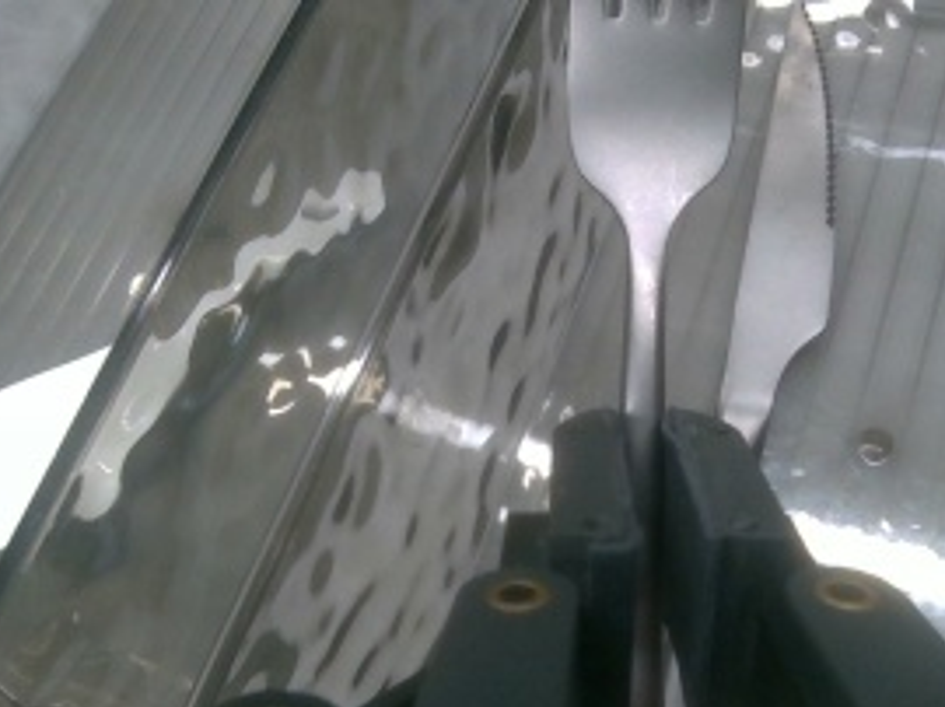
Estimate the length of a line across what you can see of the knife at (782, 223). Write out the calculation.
Real span: about 1.9 cm
Edge pixels: (753, 219), (832, 232)
Apparent span = sqrt((832 - 753)^2 + (232 - 219)^2) = 80 px
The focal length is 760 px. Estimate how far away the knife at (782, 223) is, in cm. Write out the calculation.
Depth = focal length * real span / apparent span = 760 * 1.9 / 80 = 18.1 cm
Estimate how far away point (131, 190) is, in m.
0.221
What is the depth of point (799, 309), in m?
0.179
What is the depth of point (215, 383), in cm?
13.1
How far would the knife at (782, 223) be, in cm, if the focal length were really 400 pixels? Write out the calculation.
Depth = focal length * real span / apparent span = 400 * 1.9 / 80 = 9.5 cm
